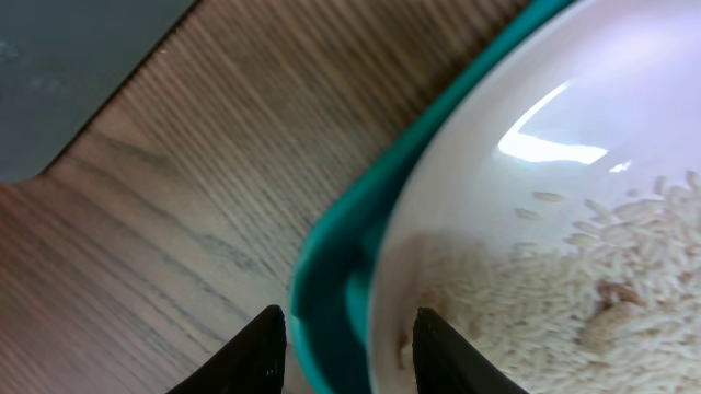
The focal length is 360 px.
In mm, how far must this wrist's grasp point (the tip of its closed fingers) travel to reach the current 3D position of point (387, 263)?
20

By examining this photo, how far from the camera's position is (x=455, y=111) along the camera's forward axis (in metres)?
0.083

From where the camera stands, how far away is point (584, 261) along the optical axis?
94 mm

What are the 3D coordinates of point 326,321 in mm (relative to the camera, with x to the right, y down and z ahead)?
(-6, 38, 106)

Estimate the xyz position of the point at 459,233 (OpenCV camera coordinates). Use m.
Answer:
(0.030, 0.010, 0.095)

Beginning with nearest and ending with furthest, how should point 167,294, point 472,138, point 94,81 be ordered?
point 472,138 → point 94,81 → point 167,294

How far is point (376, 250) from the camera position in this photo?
100 millimetres

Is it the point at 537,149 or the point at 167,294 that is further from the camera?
the point at 167,294

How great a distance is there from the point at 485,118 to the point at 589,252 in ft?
0.152

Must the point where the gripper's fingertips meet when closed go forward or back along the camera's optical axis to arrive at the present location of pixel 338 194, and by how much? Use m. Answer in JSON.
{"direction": "forward", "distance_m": 0.018}

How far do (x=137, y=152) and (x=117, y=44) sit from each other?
36 mm

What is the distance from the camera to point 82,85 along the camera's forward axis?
107 millimetres

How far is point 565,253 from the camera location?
0.310 feet

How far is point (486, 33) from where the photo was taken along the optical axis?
9.5cm

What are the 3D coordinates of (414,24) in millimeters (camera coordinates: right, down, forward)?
(19, -47, 98)

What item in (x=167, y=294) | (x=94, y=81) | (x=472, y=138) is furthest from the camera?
(x=167, y=294)

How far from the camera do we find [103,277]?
0.451ft

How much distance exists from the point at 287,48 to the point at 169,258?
8.6 centimetres

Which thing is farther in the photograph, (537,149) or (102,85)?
(102,85)

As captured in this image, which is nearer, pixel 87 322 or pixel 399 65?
pixel 399 65

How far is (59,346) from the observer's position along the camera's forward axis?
15.0 cm

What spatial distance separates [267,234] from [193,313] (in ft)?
0.151

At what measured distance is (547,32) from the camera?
7.7 cm

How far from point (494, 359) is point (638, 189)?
5.9 cm

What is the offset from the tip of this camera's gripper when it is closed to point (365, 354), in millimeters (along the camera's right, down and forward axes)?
(6, 14, 15)

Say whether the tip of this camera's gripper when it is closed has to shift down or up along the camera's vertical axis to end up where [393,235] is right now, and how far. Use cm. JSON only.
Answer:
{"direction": "up", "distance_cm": 2.4}
